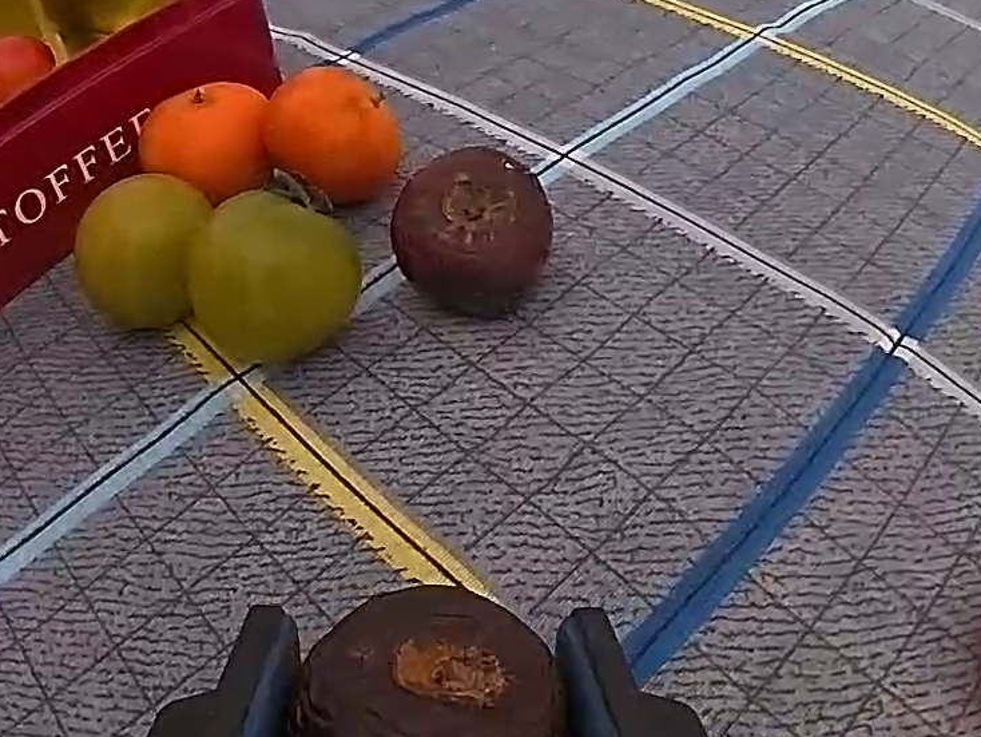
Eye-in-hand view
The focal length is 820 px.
If each object's y is its pixel distance from the top edge of the image, which is nearer zero, the dark brown wrinkled fruit located at 427,714 or the yellow-green fruit located at 270,268? Format: JSON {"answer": "the yellow-green fruit"}
Would a line sliding down from the top of the photo reach the yellow-green fruit located at 270,268 before the dark brown wrinkled fruit located at 427,714? Format: JSON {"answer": "yes"}
If the dark brown wrinkled fruit located at 427,714 and the yellow-green fruit located at 270,268 were lined up directly in front of the lens without changing how far each is from it, which would stay fully visible, the yellow-green fruit located at 270,268 or the dark brown wrinkled fruit located at 427,714? Format: JSON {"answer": "the dark brown wrinkled fruit"}
After exchanging the positions of the yellow-green fruit located at 270,268 and the dark brown wrinkled fruit located at 427,714, would the camera see the dark brown wrinkled fruit located at 427,714 as the nearer of the two? Format: JSON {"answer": "no"}
To increase the gap between the dark brown wrinkled fruit located at 427,714 and the yellow-green fruit located at 270,268 by moving only the dark brown wrinkled fruit located at 427,714, do I sweep it left or right in the image? Format: JSON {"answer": "right"}
Which half of the picture would contain the yellow-green fruit located at 270,268, right or left, after a flip that keeps the left and right edges where they are? Format: JSON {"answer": "left"}
